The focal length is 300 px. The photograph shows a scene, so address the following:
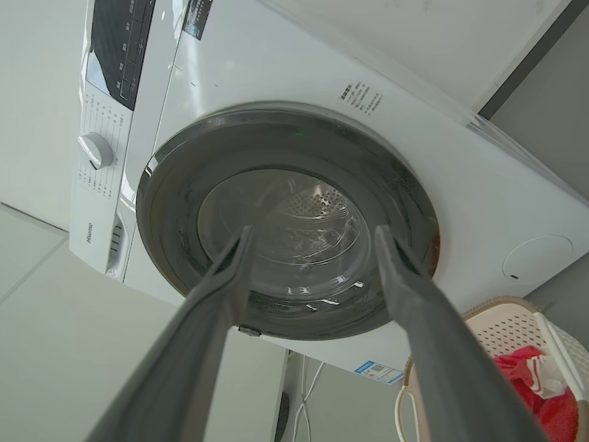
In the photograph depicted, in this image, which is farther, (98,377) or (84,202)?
(98,377)

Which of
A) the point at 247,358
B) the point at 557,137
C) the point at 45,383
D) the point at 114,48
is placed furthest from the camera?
the point at 247,358

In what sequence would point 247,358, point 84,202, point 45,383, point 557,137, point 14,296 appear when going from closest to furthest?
point 84,202, point 557,137, point 45,383, point 14,296, point 247,358

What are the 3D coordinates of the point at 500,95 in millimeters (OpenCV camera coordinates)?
(620, -379, 863)

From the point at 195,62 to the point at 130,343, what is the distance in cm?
115.4

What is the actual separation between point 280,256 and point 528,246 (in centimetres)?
44.5

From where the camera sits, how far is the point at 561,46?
0.738 m

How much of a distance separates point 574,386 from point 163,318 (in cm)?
130.8

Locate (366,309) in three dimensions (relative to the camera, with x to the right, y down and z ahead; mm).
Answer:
(136, 168, 569)

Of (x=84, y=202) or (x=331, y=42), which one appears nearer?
(x=331, y=42)

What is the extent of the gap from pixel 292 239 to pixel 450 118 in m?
0.345

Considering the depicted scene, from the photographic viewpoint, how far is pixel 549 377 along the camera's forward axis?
41.0cm

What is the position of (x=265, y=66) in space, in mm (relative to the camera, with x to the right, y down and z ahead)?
(-35, -186, 363)

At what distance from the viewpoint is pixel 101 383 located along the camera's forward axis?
1.054 metres

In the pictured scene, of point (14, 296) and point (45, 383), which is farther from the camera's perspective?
point (14, 296)

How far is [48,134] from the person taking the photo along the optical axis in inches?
42.85

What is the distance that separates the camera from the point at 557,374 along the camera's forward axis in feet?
1.359

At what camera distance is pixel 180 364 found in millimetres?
64

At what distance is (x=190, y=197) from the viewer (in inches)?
18.59

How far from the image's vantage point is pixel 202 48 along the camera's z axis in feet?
1.190

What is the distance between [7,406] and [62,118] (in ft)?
3.036

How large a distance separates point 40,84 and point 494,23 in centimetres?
137.9

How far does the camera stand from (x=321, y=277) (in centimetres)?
63.0
